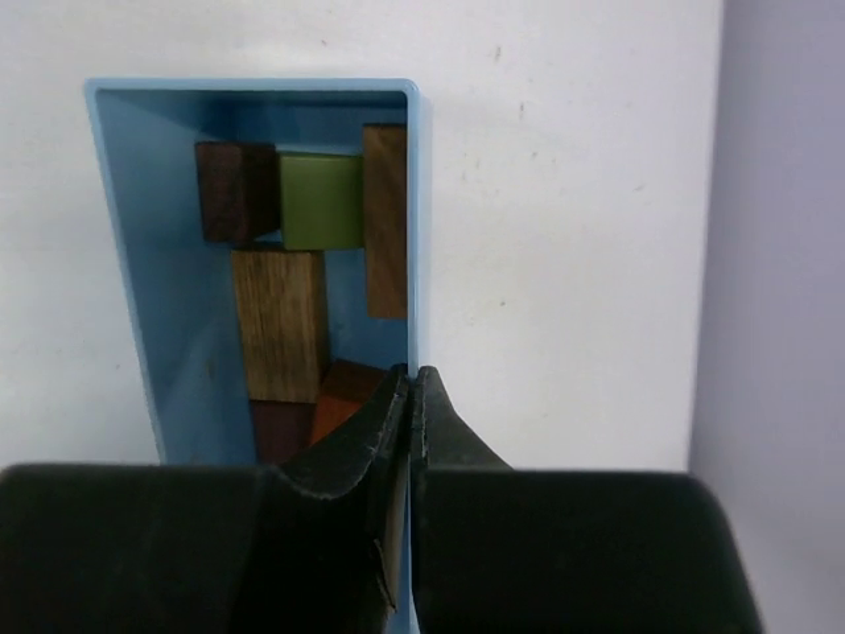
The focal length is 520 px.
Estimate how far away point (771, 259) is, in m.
0.49
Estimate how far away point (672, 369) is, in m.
0.49
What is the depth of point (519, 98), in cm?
32.4
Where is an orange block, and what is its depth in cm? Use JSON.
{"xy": [350, 383], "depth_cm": 18.8}
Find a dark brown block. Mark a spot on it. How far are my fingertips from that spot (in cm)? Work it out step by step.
Where the fingertips would meet: at (413, 380), depth: about 14.9 cm
Dark brown block: at (235, 172), depth: about 15.7 cm
Ahead = object depth - fingertip depth = 15.7 - 14.9 = 0.8 cm
Right of the fingertips: about -5.4 cm
Down from the fingertips: about -6.2 cm
Distance = sqrt(ahead^2 + right^2 + down^2) = sqrt(0.8^2 + (-5.4)^2 + (-6.2)^2) = 8.3 cm
